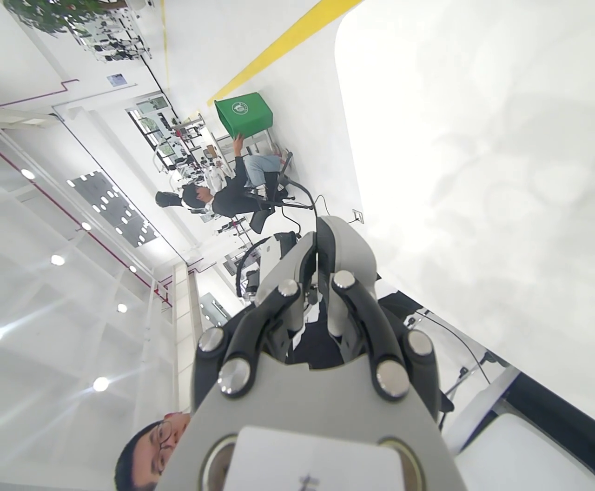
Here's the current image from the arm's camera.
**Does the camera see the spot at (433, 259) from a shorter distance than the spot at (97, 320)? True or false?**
True.

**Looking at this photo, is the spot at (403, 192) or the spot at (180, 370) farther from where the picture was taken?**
The spot at (180, 370).

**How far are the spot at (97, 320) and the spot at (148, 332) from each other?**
1.19 m.

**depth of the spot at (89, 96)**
4.89 m.

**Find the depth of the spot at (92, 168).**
5.25 m.

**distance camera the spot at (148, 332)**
5.14 m.

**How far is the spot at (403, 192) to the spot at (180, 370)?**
7.00 m.

